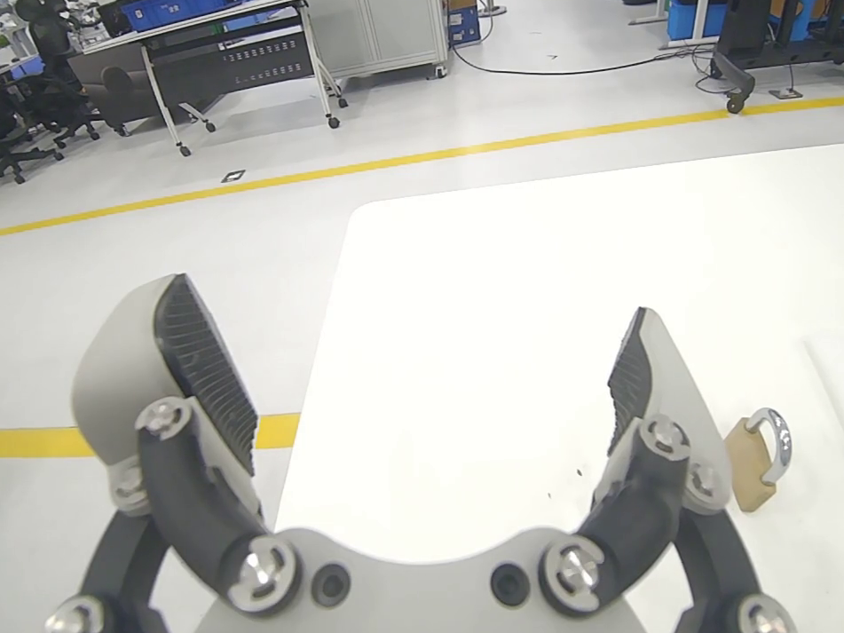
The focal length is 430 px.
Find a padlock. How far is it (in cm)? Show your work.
Position in the image: (756, 472)
Edge pixels: (753, 415), (768, 499)
Span in the image = √((768 − 753)² + (499 − 415)²) = 85 px
Physical span ≈ 4.7 cm
Depth = focal length × physical span / span in the image = 430 × 4.7 / 85 = 23.8 cm
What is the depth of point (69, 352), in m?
1.605
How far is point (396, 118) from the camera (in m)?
2.620
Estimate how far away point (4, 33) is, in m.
3.507
